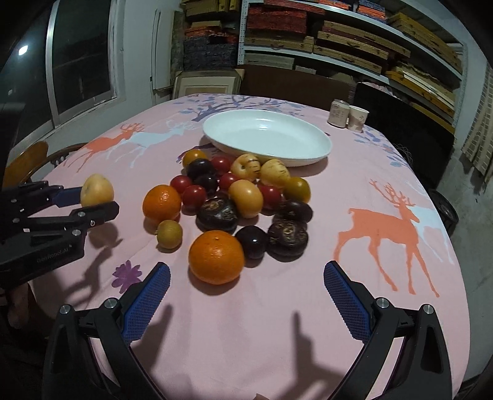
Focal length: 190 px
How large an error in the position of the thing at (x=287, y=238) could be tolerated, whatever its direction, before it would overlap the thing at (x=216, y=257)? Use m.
0.034
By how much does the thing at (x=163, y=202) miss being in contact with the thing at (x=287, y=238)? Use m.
0.093
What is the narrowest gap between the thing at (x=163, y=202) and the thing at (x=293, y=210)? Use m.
0.102
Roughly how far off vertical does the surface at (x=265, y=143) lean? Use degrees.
89
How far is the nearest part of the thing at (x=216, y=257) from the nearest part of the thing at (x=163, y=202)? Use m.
0.053
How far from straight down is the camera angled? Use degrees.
48
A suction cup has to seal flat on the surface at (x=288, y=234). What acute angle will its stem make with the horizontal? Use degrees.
80
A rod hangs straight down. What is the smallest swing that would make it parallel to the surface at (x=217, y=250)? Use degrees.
80
